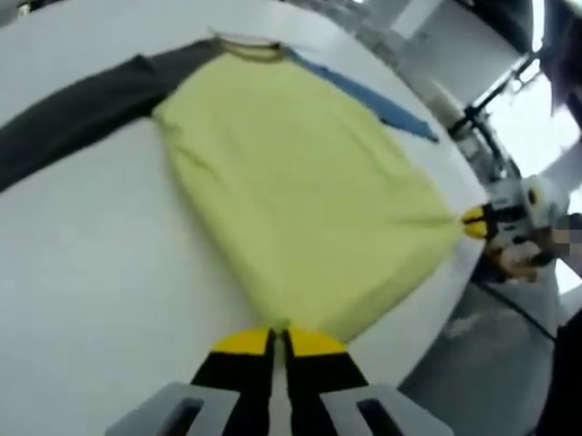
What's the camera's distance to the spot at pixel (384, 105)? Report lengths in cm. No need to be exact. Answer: 45 centimeters
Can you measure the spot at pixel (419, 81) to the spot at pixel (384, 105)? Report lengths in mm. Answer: 4452 millimeters
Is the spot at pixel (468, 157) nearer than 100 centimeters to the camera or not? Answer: nope
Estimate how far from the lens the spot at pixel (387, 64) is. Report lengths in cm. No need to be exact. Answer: 270 centimeters
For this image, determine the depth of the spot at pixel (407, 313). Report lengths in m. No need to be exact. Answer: 0.21 meters
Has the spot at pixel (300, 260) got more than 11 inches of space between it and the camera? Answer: nope
